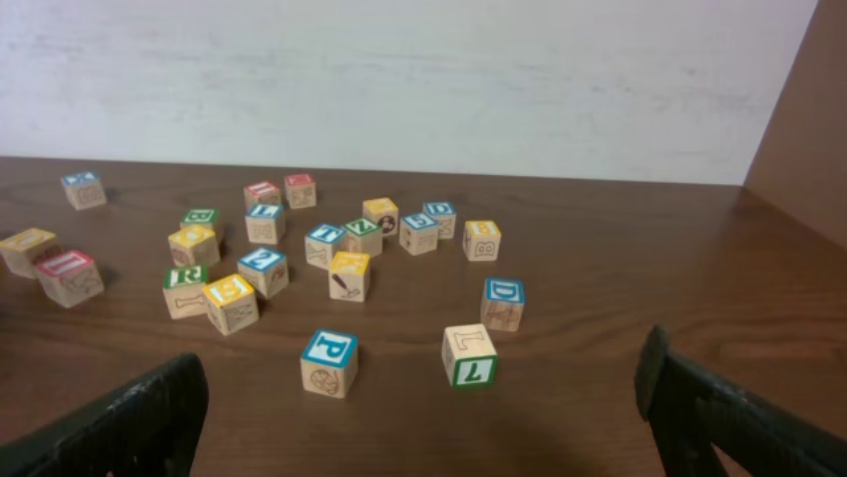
If something is placed just right of the yellow-faced cube at (230,293) in the picture, is it on the side of the yellow-faced cube at (230,293) that faces the green-lettered cube at (469,353)? Answer: Yes.
Is the list [the yellow-faced cube at (230,293), the green-lettered cube at (469,353)] already sorted by image x from smallest to largest, with x growing rightward? Answer: Yes.
